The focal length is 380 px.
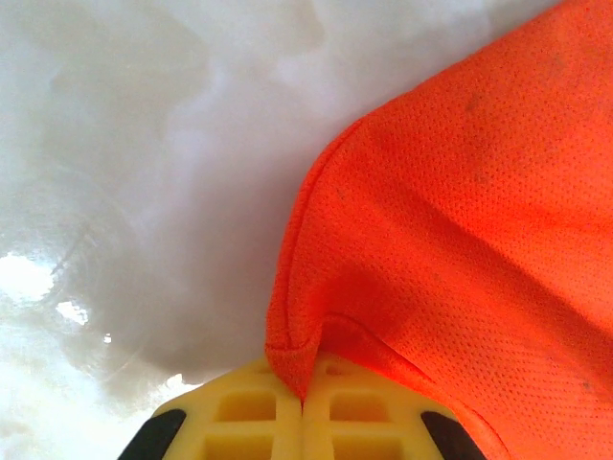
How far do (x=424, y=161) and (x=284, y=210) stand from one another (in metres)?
0.035

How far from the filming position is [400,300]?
0.298 feet

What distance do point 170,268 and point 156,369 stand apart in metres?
0.026

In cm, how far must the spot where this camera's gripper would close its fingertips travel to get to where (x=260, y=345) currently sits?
1.3

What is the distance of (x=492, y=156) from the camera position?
0.289 feet

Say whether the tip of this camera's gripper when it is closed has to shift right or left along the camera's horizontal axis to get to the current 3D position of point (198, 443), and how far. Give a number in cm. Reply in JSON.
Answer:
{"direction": "left", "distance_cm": 1.6}

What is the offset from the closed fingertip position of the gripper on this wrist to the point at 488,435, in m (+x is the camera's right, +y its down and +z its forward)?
(0.052, 0.022, 0.011)

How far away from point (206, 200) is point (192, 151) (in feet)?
0.036

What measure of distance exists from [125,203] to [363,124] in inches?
2.17

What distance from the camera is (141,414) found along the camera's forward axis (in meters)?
0.094

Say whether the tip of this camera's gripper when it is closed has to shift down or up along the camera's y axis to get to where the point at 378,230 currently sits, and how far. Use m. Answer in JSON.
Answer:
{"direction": "up", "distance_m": 0.035}

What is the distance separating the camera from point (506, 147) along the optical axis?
0.088 metres

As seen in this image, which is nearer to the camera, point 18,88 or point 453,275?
point 18,88

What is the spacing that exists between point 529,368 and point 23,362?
126 mm

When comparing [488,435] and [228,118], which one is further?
[488,435]

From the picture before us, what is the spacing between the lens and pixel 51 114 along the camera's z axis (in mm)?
74

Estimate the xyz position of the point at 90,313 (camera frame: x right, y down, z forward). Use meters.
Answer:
(-0.048, 0.018, 0.085)

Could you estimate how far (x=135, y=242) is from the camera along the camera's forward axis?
83mm

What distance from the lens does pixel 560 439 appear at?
0.350 ft

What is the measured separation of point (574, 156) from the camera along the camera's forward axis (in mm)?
92

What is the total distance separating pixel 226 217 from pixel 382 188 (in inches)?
1.45

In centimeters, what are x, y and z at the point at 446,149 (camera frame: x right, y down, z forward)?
(3.4, -2.0, 8.7)

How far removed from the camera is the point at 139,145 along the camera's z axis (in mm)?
79

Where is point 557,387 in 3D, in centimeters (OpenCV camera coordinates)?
(7.2, 4.3, 10.4)
